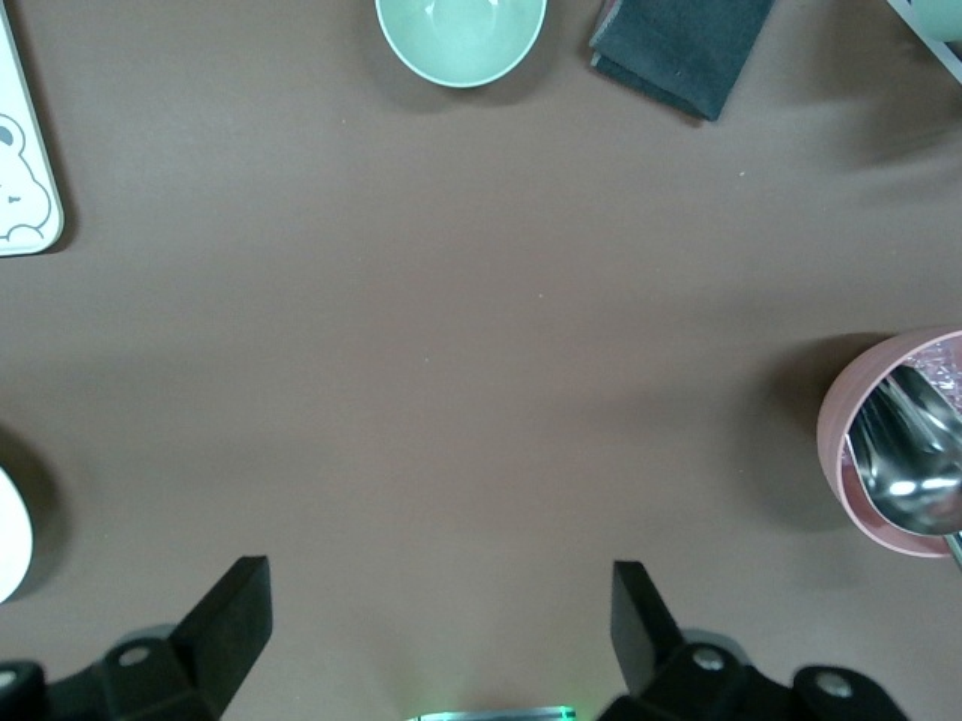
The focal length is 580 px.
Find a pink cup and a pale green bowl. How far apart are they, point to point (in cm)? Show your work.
Pink cup: at (863, 374), depth ≈ 48.1 cm
Pale green bowl: at (459, 44), depth ≈ 45.2 cm
Offset in the image plane ≈ 42.4 cm
Depth offset = 48.1 − 45.2 = 2.9 cm
Straight-line distance = √(offset in the image plane² + depth offset²) = √(42.4² + 2.9²) = 42.5 cm
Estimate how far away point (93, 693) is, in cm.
9.7
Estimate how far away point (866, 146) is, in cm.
48.3
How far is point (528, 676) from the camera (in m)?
0.626
